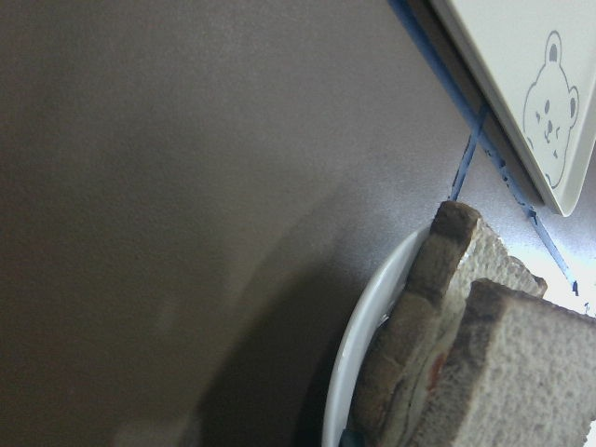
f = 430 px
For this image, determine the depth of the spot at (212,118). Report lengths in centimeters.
13.0 cm
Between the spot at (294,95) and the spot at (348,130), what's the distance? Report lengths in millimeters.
32 mm
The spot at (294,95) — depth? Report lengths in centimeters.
15.1 cm
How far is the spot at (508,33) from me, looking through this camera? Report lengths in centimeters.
25.7 cm
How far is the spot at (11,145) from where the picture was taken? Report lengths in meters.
0.097 m
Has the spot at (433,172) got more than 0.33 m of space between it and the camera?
no
